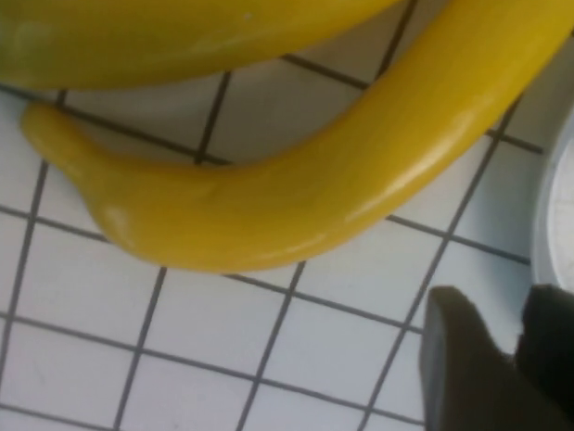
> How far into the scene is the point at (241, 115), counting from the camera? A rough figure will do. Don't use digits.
Nineteen centimetres
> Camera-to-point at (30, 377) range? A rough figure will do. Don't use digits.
Twenty-two centimetres
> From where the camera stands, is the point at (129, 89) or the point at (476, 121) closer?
The point at (476, 121)
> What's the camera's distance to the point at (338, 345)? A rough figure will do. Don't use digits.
Twenty-two centimetres
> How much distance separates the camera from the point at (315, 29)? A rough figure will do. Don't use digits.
Fifteen centimetres
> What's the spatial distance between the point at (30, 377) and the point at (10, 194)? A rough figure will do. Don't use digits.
Seven centimetres
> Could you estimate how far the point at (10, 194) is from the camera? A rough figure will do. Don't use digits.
Twenty centimetres
